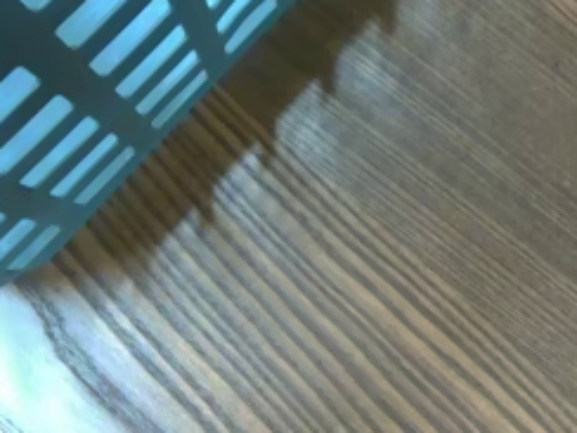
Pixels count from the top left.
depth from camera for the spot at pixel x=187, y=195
322 millimeters
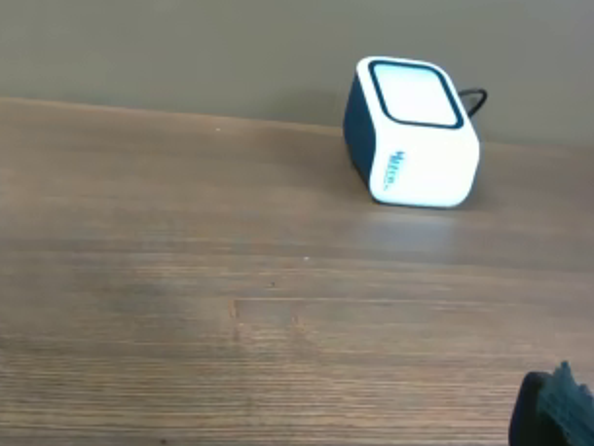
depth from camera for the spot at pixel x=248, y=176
529 millimeters
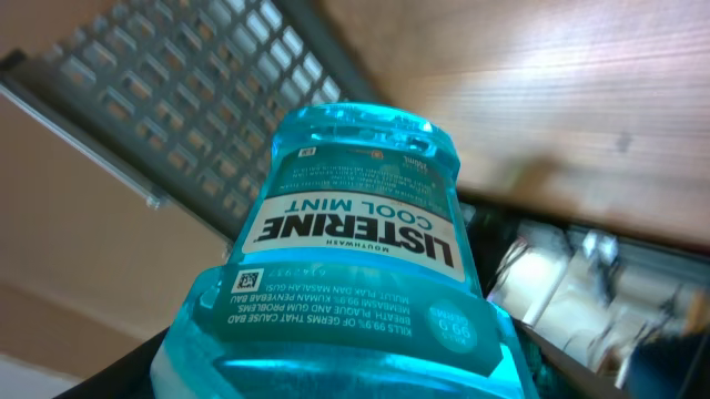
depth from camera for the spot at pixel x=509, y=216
479 millimeters
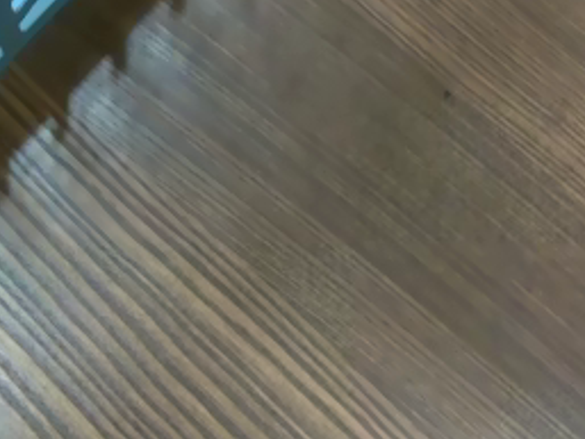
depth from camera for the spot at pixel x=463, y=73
335 millimeters
